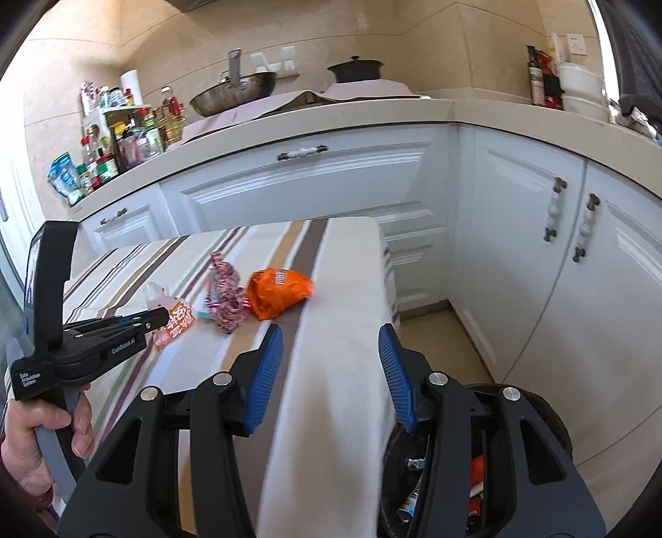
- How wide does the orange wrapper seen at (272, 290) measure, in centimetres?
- Roughly 3.9 cm.
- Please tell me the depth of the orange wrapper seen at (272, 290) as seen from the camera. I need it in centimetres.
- Roughly 21.3 cm.
